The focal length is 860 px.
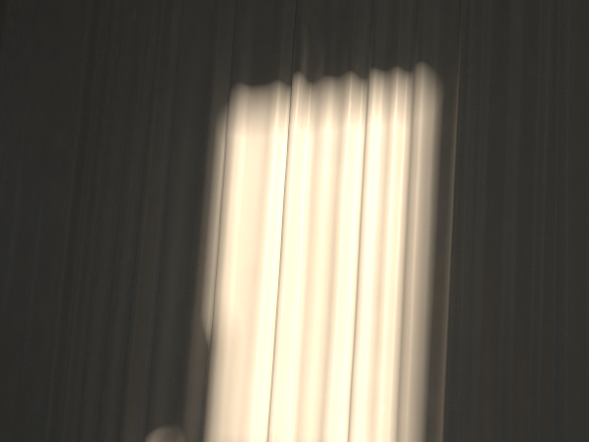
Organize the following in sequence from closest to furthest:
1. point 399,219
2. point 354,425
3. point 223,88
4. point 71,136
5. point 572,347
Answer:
1. point 572,347
2. point 354,425
3. point 399,219
4. point 223,88
5. point 71,136

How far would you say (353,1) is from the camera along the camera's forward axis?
23.9 feet

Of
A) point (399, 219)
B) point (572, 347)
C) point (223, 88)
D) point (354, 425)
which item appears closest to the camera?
point (572, 347)

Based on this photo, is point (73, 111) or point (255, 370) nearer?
point (255, 370)

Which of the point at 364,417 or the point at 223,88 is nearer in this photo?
the point at 364,417

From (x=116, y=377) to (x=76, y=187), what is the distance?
1790mm

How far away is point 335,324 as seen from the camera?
654 cm

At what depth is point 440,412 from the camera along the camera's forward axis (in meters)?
6.01

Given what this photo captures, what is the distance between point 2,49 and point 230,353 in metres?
4.00

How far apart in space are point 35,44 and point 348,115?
11.0 ft

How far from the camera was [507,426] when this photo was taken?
19.0 feet

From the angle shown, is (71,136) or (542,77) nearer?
(542,77)

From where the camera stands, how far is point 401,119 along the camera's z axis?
6.86 m

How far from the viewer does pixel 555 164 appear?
6.17 m

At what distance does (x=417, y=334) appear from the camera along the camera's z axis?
20.5 ft

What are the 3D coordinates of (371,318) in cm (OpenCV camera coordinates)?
(58, 72, 646)

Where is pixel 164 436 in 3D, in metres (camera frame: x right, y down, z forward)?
(-1.07, 1.74, 6.91)

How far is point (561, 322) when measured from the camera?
19.2 ft

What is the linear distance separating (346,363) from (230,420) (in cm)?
105

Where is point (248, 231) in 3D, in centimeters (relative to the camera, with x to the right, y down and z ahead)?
(-37, 9, 713)

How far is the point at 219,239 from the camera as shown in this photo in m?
7.17

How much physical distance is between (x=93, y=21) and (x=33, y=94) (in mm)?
871

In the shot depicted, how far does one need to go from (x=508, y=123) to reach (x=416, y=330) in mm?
1653
